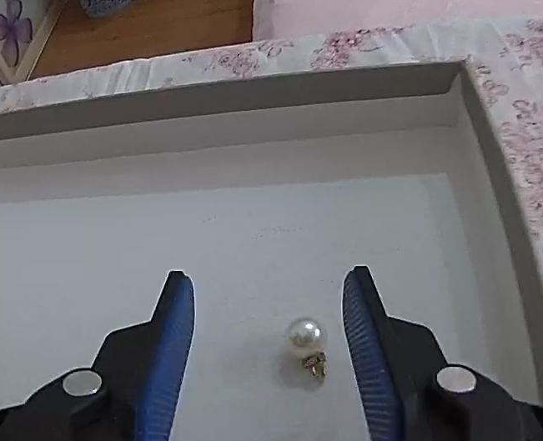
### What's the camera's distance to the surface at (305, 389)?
About 6.0 inches.

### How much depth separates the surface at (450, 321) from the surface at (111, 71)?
About 4.4 inches.

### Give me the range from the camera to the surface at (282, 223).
About 7.5 inches.

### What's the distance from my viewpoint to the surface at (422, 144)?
About 7.7 inches.

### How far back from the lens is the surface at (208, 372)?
About 6.4 inches.

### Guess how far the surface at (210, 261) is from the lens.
About 7.3 inches.

